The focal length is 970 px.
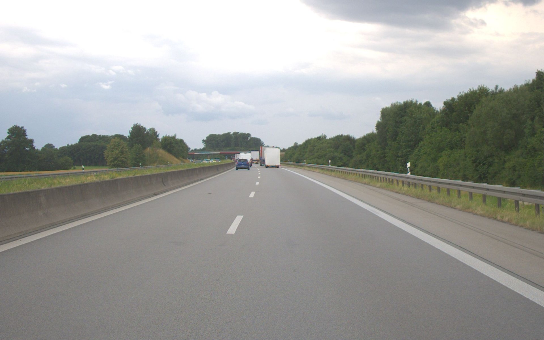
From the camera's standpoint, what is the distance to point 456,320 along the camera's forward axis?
9.08m

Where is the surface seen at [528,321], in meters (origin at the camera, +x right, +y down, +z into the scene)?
(2.38, 1.42, 8.93)

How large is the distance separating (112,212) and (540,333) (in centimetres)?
1857

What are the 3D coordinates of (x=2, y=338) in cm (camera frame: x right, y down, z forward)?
(-224, 143, 813)

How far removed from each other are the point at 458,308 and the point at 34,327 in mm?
4195

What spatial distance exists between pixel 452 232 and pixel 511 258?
16.6 feet

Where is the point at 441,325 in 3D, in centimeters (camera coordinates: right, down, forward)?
(155, 143, 880)

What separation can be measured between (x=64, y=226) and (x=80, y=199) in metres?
3.86

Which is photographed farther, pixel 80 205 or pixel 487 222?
pixel 80 205

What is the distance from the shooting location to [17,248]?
1596cm

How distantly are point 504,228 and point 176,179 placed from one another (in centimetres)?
2774

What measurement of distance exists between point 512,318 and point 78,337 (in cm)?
404

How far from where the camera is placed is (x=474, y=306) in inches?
386

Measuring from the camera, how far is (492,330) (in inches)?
334

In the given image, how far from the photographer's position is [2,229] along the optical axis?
56.1 feet

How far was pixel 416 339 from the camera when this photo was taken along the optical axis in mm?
8026

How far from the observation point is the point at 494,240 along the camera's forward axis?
17760mm

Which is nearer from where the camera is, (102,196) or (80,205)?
(80,205)

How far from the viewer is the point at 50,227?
20112mm

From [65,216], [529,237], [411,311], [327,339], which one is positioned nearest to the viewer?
[327,339]

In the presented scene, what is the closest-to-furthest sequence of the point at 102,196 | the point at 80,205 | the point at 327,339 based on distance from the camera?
the point at 327,339 → the point at 80,205 → the point at 102,196

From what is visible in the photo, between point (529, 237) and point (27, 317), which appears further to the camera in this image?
point (529, 237)

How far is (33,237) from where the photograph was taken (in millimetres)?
18011
